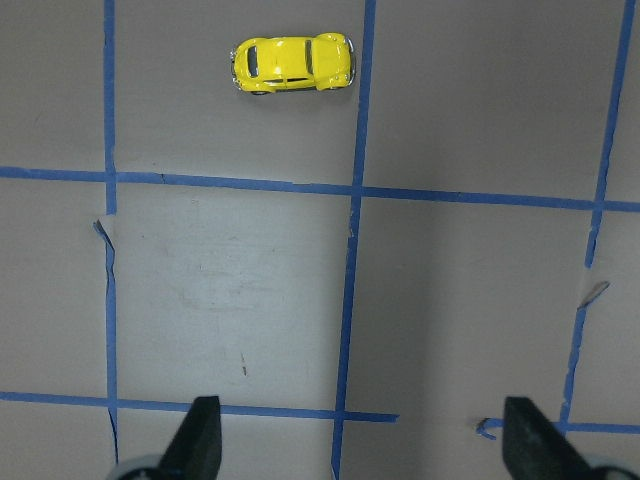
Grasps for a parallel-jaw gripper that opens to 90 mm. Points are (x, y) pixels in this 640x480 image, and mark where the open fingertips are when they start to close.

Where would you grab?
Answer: [[291, 30], [296, 102]]

